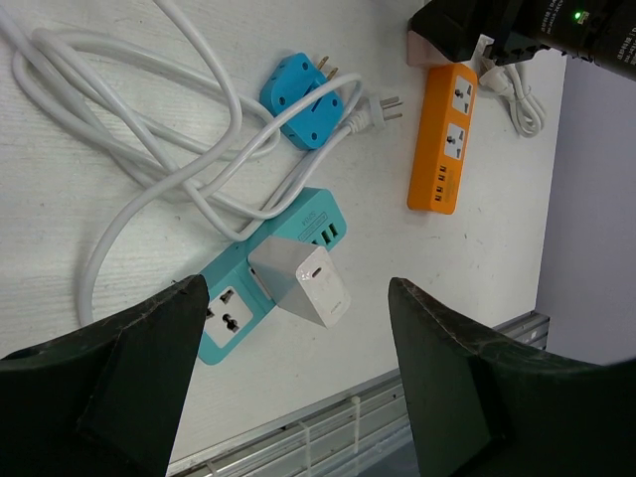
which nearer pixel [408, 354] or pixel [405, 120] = pixel [408, 354]
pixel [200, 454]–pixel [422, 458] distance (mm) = 268
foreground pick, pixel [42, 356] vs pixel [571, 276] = pixel [42, 356]
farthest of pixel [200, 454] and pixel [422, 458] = pixel [200, 454]
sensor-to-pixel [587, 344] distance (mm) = 705
